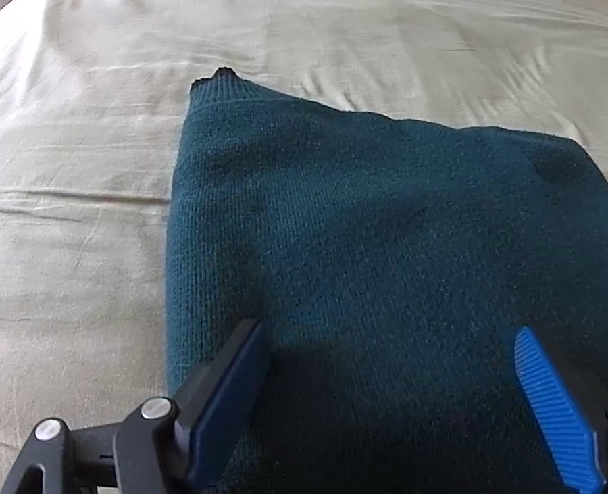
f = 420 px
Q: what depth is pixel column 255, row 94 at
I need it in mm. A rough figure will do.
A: 247 mm.
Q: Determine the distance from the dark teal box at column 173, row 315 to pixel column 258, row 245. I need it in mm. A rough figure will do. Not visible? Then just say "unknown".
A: unknown
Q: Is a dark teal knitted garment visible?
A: Yes.
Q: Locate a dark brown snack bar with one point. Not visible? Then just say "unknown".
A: unknown
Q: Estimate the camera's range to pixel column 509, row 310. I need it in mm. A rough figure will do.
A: 142 mm.
